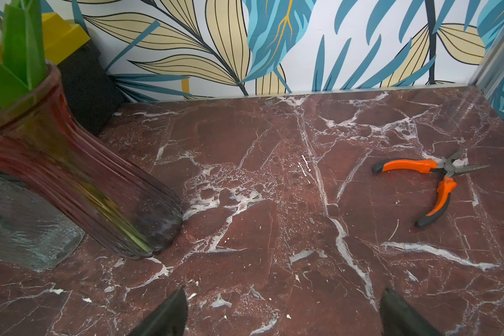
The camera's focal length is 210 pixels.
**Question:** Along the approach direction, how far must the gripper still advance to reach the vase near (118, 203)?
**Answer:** 12.7 centimetres.

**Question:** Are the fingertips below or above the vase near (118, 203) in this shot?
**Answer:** Below.

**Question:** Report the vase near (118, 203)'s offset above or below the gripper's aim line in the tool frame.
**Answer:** Down: 3.3 centimetres.

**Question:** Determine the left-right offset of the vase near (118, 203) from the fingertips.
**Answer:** Left: 18.0 centimetres.

